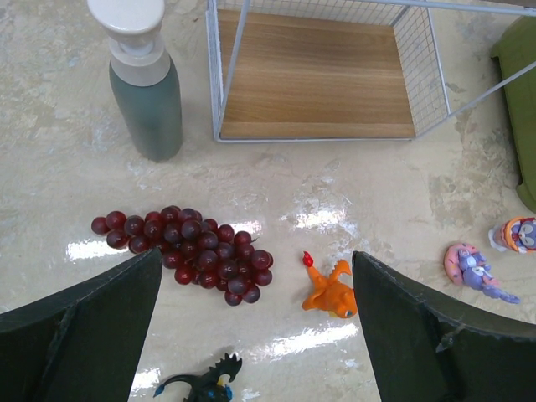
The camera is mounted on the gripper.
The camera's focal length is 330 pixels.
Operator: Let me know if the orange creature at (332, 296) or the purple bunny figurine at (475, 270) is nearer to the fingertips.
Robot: Go with the orange creature.
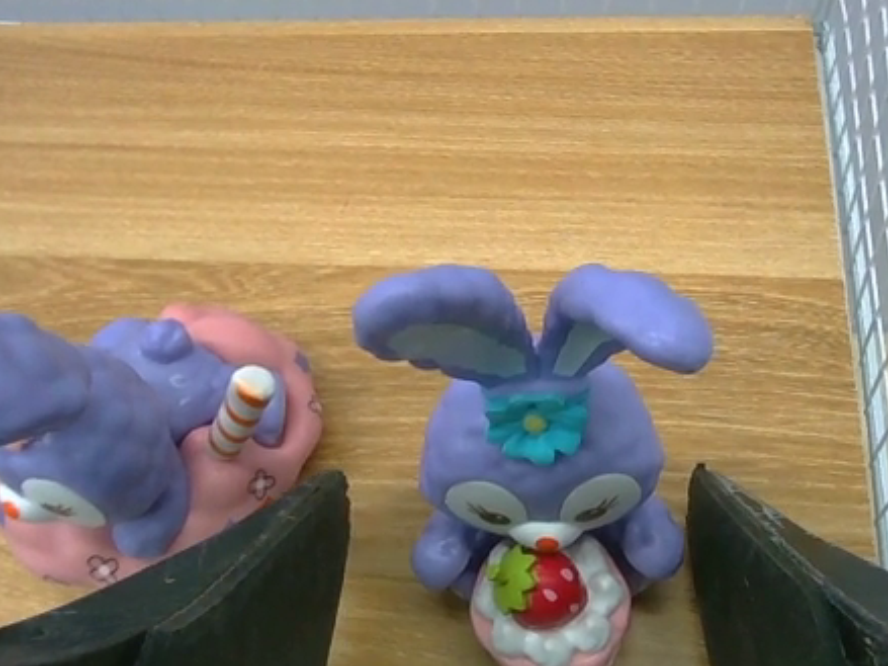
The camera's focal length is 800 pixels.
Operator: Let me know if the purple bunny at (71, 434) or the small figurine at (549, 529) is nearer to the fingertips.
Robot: Go with the small figurine.
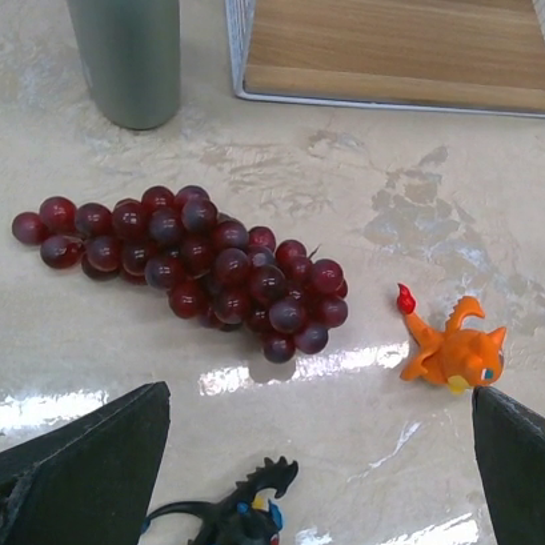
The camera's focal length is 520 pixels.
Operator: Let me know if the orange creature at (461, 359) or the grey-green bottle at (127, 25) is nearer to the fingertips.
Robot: Go with the orange creature.
